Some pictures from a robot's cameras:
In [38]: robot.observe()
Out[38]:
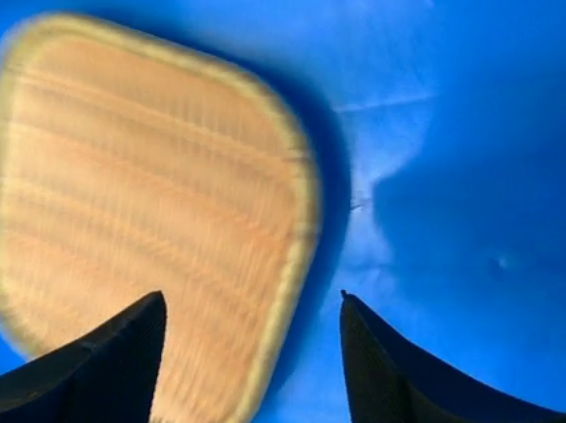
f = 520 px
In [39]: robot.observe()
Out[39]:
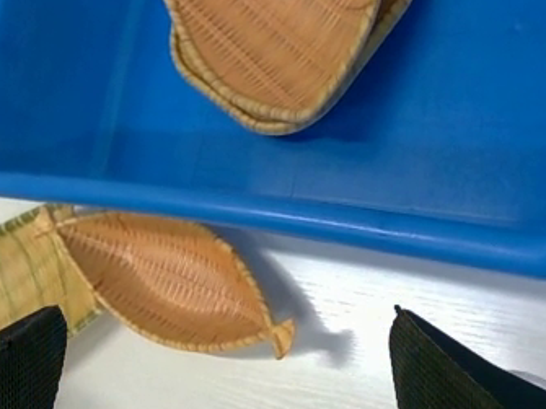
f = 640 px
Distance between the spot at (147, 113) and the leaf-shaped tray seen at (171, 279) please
around 169 mm

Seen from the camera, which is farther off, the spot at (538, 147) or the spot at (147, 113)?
the spot at (147, 113)

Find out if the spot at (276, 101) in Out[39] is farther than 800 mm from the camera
no

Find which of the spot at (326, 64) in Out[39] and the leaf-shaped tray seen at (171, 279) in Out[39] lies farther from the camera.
the leaf-shaped tray seen at (171, 279) in Out[39]

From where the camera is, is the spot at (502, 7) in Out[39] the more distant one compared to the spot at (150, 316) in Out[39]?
no

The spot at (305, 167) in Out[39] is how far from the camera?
around 522 mm

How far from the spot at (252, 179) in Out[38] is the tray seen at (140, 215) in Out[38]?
around 63 mm

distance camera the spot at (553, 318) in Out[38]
around 202 mm

